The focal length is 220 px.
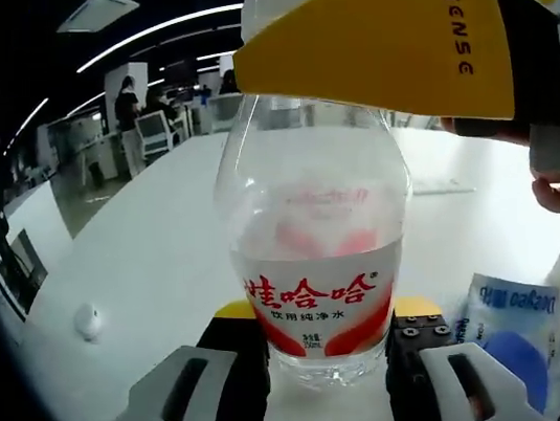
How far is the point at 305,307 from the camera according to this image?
64 mm

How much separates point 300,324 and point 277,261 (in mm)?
26

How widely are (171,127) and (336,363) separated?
9.716ft

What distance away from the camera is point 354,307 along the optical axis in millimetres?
63

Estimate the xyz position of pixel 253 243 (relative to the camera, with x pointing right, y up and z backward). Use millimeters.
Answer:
(-8, -9, -63)

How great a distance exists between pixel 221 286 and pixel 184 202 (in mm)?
195

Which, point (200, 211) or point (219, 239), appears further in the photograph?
point (200, 211)

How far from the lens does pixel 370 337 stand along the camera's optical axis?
7.1 cm

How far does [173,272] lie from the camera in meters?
0.20

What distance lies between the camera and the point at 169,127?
7.750 ft

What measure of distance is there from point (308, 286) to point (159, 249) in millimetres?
235

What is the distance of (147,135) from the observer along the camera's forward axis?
91.51 inches

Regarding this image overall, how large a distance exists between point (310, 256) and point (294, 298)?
0.02 meters

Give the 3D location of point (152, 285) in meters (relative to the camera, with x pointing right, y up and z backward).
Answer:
(-0.132, -0.074, -0.188)

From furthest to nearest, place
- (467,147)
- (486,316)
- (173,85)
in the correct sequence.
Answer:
(173,85), (467,147), (486,316)

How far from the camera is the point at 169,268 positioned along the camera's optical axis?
0.21 metres

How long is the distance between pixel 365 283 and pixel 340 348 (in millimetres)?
35

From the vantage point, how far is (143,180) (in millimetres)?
456

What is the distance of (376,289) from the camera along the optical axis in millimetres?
61

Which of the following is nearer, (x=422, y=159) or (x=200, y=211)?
(x=200, y=211)

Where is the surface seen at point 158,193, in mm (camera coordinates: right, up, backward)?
(-236, 31, -381)

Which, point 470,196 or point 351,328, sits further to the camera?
point 470,196

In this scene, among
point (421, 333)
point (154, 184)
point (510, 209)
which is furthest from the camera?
point (154, 184)
